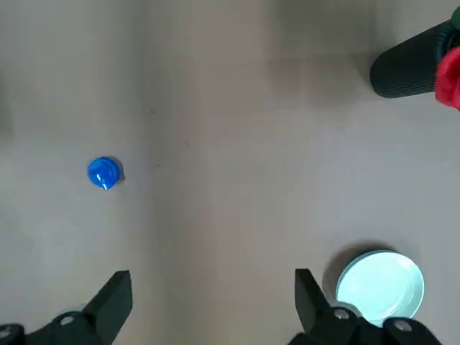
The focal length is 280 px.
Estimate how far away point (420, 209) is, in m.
0.61
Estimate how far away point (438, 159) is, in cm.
59.3
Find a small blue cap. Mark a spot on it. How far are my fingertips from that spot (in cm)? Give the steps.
Where the fingertips would meet: at (215, 271), depth ≈ 15.6 cm
Small blue cap: at (104, 170), depth ≈ 55.8 cm
Ahead = object depth − fingertip depth = 55.8 − 15.6 = 40.2 cm
Right of the fingertips ≈ -24.6 cm
Down from the fingertips ≈ -6.1 cm
Straight-line distance = √(ahead² + right² + down²) = √(40.2² + (-24.6)² + (-6.1)²) = 47.5 cm
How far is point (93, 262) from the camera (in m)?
0.63
